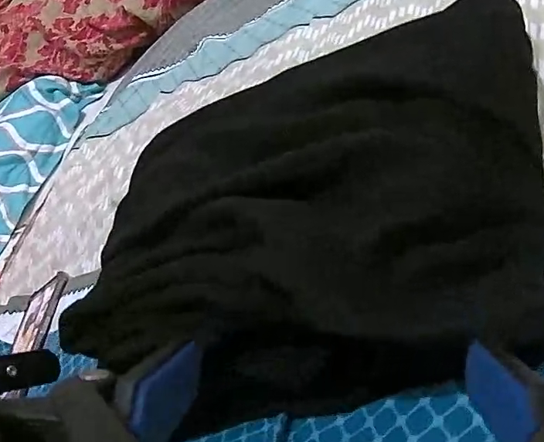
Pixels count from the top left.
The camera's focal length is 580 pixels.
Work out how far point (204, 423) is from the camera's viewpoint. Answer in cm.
26.1

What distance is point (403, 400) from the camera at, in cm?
20.6

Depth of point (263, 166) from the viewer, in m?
0.240

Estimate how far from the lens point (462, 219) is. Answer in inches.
7.7

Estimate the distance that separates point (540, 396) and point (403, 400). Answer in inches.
4.7

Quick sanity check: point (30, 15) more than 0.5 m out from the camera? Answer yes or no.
Yes.

